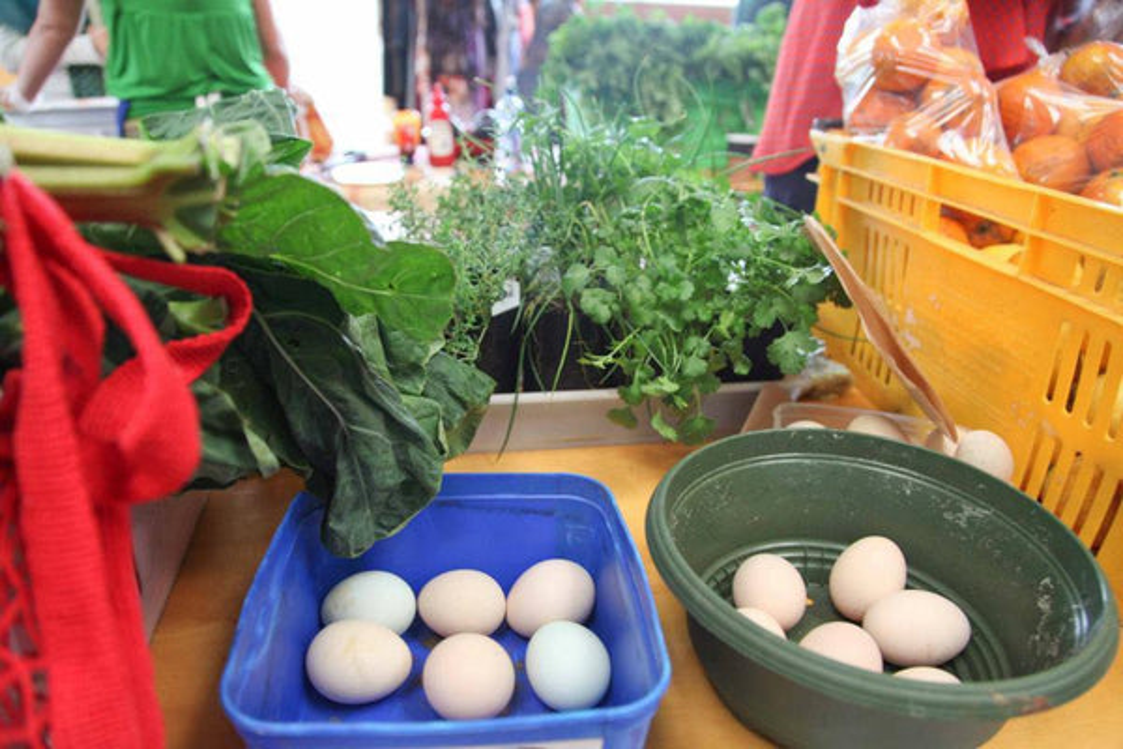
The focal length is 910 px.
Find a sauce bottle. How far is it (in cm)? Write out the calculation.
Pixel: (440, 130)
Edges: (437, 83), (442, 165)
Size in the image = √((442 - 437)² + (165 - 83)²) = 82 px
Real size ≈ 18.2 cm
Distance = focal length × real size / size in the image = 910 × 18.2 / 82 = 202.0 cm
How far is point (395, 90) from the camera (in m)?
2.856
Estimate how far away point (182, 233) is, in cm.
40.9
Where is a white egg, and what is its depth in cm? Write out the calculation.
Pixel: (356, 661)
Edges: (306, 663), (412, 660)
Size in the image = √((412 - 306)² + (663 - 660)²) = 106 px
Real size ≈ 6.3 cm
Distance = focal length × real size / size in the image = 910 × 6.3 / 106 = 54.1 cm
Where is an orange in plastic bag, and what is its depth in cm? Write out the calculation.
Pixel: (1054, 161)
Edges: (1015, 152), (1090, 173)
Size in the image = √((1090 - 1015)² + (173 - 152)²) = 78 px
Real size ≈ 6.1 cm
Distance = focal length × real size / size in the image = 910 × 6.1 / 78 = 71.2 cm
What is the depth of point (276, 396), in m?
0.541
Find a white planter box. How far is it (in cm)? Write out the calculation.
Pixel: (592, 420)
Edges: (480, 427), (753, 401)
Size in the image = √((753 - 480)² + (427 - 401)²) = 274 px
Real size ≈ 23.5 cm
Distance = focal length × real size / size in the image = 910 × 23.5 / 274 = 78.0 cm
